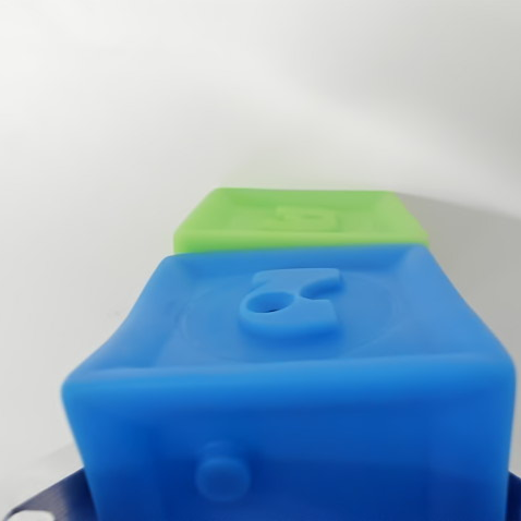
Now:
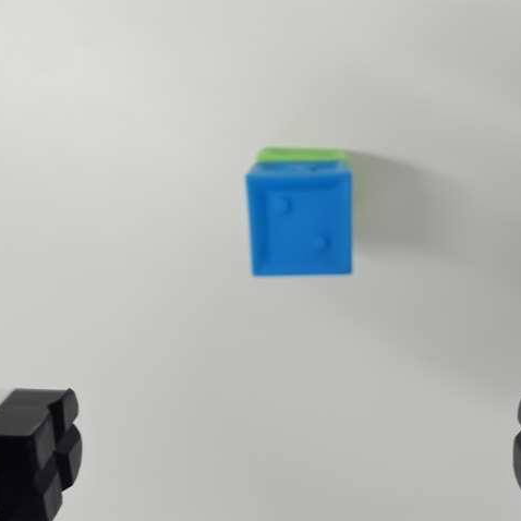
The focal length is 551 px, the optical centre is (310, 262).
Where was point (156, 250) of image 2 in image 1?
out of view
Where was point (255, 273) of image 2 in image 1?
out of view
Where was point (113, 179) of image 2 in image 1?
out of view
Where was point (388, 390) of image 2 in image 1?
out of view
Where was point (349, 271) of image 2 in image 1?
out of view
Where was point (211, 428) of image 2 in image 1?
out of view
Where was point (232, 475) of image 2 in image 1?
out of view
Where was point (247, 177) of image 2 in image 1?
[76, 388]
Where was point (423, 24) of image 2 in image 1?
out of view
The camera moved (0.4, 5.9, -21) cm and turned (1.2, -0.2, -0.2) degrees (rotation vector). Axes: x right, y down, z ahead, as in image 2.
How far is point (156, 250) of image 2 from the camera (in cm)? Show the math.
Same point in image 1: out of view, so can't triangulate
Estimated depth ≈ 39.2 cm
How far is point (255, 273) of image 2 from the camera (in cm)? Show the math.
Same point in image 1: out of view, so can't triangulate
Estimated depth ≈ 29.0 cm
